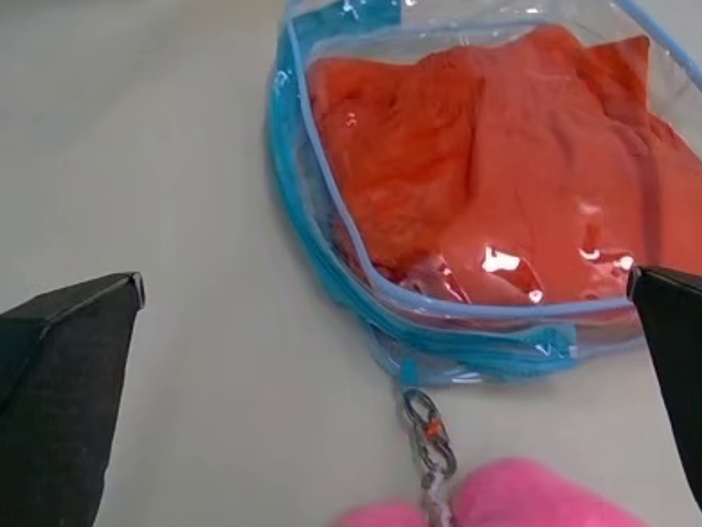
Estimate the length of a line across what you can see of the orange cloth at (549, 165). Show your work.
True span: about 15.1 cm
Opposite edges: (342, 196), (684, 145)
Apparent span = sqrt((684 - 342)^2 + (196 - 145)^2) = 346 px
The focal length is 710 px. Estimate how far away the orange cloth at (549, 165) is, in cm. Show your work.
Depth = focal length * true span / apparent span = 710 * 15.1 / 346 = 31.0 cm
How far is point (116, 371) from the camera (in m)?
0.092
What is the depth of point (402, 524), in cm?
19.1
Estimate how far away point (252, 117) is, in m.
0.363
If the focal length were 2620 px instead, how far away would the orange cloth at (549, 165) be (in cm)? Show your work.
Depth = focal length * true span / apparent span = 2620 * 15.1 / 346 = 114.3 cm
